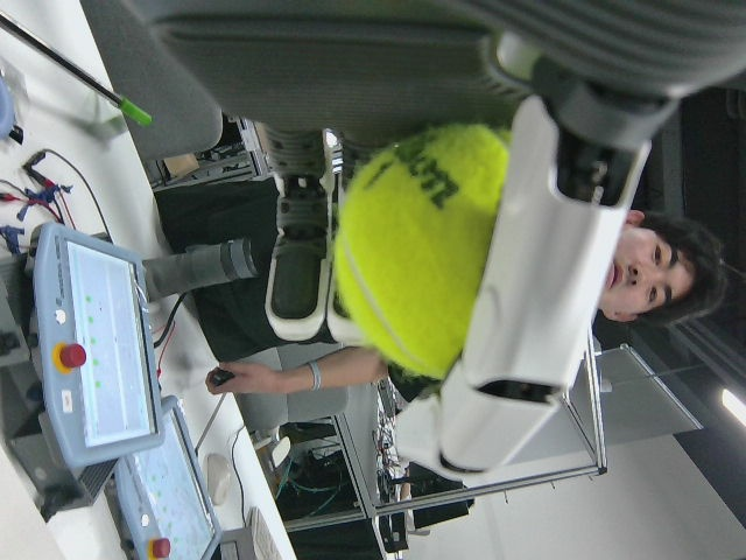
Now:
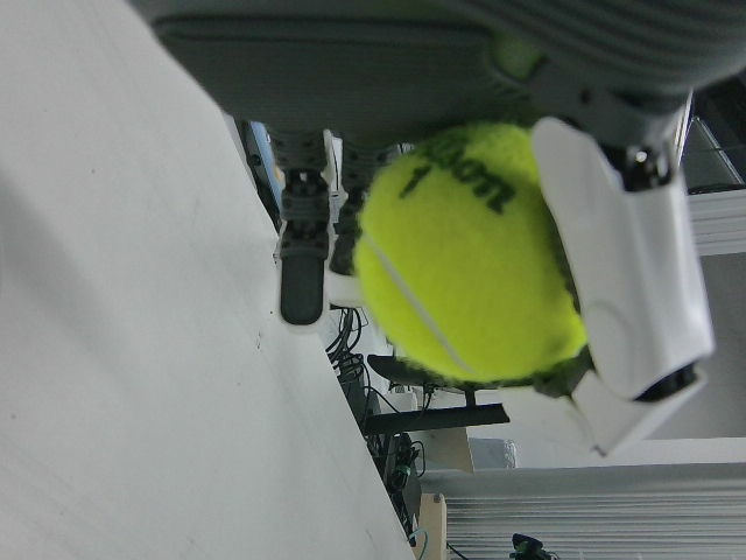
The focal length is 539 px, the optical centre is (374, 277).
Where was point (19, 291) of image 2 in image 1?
out of view
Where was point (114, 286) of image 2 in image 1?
out of view
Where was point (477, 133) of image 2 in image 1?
moved
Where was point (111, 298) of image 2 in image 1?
out of view
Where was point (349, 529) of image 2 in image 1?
out of view
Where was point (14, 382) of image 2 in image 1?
out of view
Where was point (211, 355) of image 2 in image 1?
out of view
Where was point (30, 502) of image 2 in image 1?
out of view
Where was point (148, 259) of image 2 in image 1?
out of view
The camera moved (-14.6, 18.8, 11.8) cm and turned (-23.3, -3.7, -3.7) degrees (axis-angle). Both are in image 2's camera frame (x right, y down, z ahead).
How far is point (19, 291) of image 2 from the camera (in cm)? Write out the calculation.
Same point in image 1: out of view, so can't triangulate
Depth: about 30.1 cm
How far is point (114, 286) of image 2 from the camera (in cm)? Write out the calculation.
Same point in image 1: out of view, so can't triangulate
Depth: about 37.5 cm
